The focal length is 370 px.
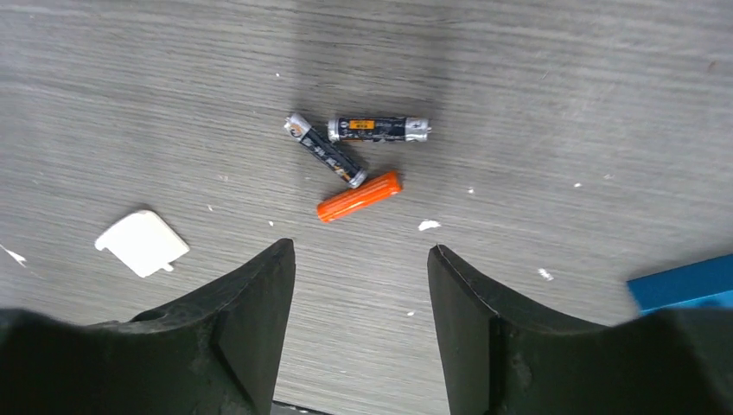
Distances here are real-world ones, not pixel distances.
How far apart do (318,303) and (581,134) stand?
165 millimetres

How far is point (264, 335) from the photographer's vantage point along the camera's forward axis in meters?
0.105

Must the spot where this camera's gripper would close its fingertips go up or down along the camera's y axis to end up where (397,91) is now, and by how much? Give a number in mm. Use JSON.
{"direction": "up", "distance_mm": 65}

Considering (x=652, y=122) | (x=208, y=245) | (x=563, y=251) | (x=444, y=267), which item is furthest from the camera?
(x=208, y=245)

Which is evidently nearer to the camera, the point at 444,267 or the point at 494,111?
the point at 444,267

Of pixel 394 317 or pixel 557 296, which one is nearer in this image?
pixel 557 296

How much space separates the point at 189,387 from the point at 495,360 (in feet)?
0.182

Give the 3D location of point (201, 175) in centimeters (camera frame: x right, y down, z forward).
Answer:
(-8.6, -1.7, 19.3)

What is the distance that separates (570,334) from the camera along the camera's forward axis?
46 mm

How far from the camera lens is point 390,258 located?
0.200 meters

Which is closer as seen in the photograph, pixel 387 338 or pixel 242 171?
pixel 242 171

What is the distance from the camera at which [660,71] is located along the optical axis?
0.440ft

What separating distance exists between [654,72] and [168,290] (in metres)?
0.280

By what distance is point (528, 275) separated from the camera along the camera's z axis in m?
0.191

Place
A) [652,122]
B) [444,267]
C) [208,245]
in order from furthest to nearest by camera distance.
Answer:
[208,245]
[652,122]
[444,267]

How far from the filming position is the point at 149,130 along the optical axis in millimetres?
183

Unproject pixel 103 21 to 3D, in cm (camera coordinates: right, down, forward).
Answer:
(-11.4, -8.1, 15.9)

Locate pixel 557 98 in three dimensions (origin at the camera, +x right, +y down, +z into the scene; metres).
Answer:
(0.074, -0.043, 0.145)

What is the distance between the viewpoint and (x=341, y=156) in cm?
16.6

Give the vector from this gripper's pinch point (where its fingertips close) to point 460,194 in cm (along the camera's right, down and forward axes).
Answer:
(4.5, -2.4, 2.4)

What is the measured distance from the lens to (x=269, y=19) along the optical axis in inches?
5.81

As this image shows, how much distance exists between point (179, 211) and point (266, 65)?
101 mm

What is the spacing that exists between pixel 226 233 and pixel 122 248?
0.236ft

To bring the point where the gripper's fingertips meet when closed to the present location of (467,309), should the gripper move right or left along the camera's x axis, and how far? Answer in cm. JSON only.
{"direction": "right", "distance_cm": 2.7}

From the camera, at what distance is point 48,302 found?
276 mm

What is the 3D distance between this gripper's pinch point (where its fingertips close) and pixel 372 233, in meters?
0.044

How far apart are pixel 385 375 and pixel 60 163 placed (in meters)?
0.234
